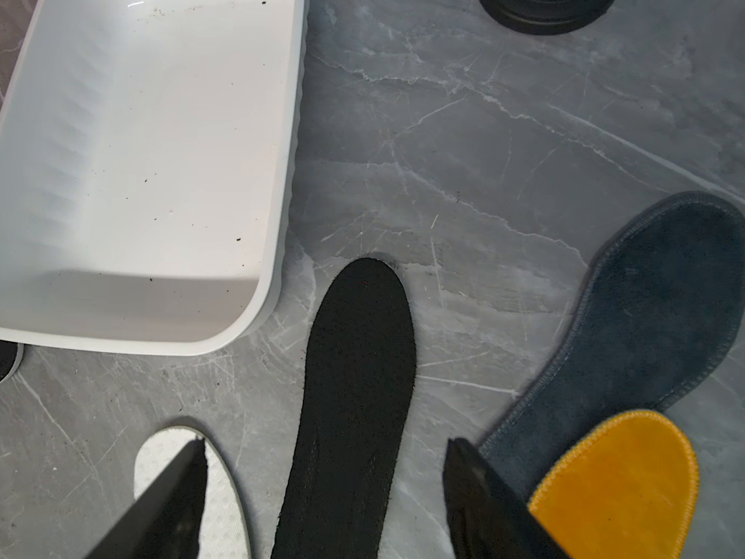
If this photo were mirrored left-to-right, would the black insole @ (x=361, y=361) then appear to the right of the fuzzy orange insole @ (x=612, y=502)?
Yes
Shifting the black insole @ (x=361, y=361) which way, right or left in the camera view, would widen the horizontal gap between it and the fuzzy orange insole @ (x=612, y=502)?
Left
